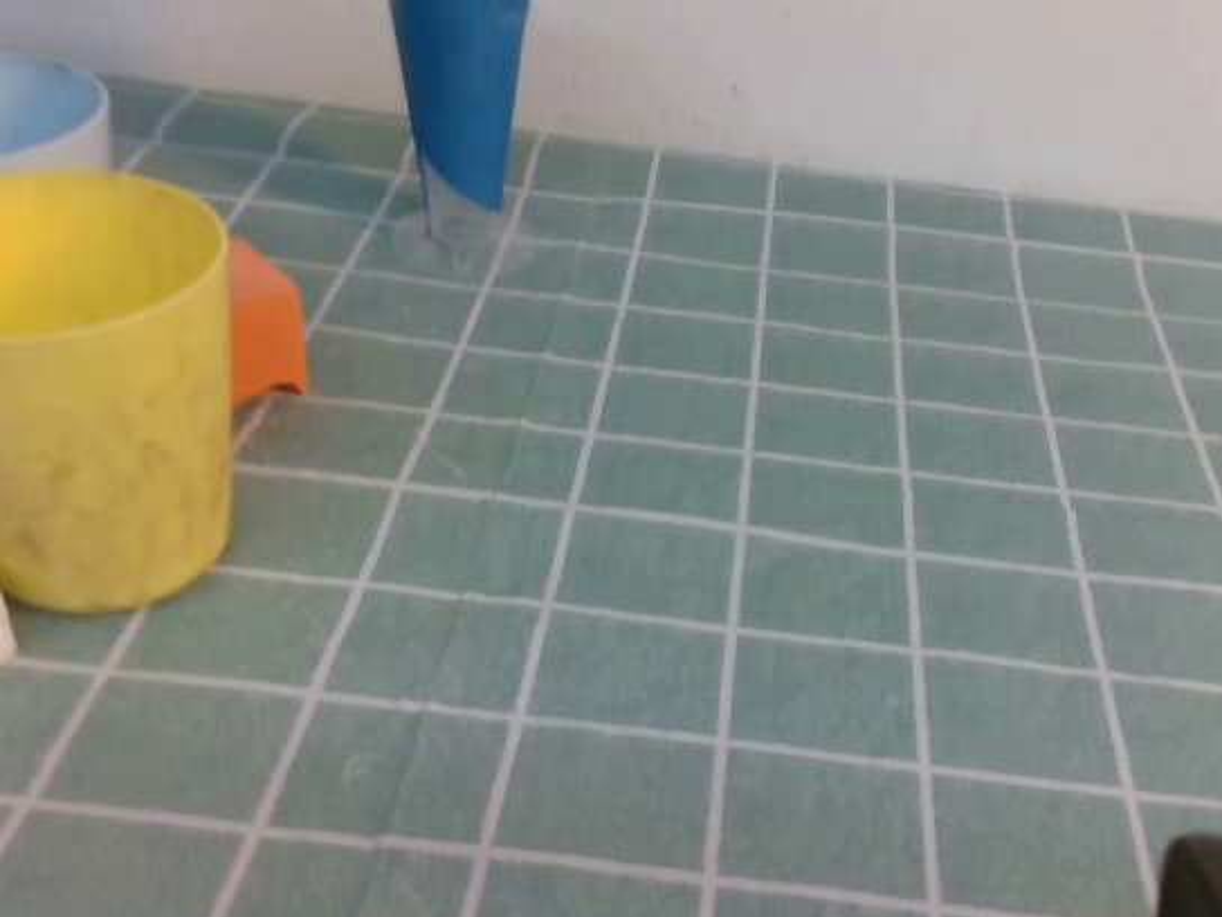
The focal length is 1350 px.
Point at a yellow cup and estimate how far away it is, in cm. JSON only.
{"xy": [113, 259], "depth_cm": 34.5}
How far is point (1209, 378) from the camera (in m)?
0.478
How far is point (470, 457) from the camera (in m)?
0.401
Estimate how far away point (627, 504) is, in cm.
39.3
